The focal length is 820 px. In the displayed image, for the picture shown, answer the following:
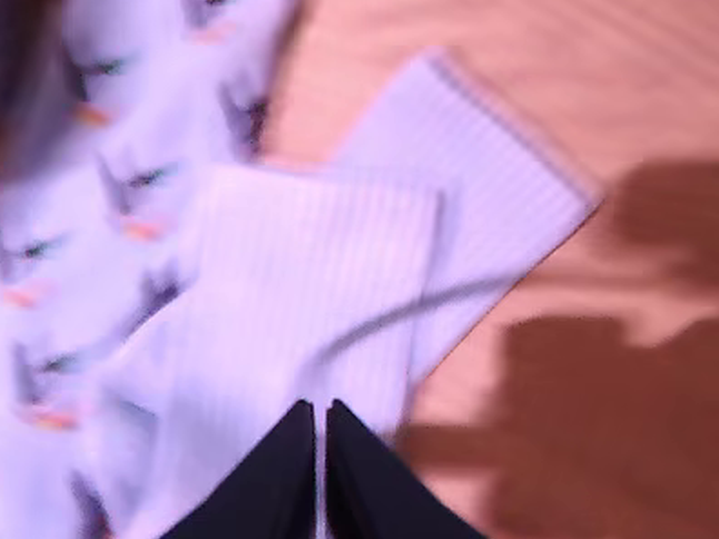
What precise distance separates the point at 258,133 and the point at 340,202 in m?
0.036

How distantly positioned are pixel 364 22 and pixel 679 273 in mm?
120

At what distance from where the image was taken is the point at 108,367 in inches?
9.75

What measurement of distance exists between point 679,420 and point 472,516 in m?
0.064

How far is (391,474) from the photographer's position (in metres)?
0.105

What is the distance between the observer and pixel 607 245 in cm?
24.4

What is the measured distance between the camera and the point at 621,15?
0.250 m

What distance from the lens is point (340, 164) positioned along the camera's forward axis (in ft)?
0.815

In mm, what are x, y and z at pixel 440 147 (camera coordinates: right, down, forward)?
(24, -36, 242)

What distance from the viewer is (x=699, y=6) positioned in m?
0.249

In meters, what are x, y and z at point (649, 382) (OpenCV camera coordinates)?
(0.081, 0.032, 0.239)

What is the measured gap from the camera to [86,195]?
25.8 cm

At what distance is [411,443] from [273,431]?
13.1cm

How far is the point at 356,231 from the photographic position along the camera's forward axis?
0.792 ft

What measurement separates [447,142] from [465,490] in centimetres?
10.1

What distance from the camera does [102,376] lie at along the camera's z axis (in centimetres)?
24.7

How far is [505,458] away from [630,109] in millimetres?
108

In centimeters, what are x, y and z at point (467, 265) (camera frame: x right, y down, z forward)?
(3.2, -0.1, 24.4)
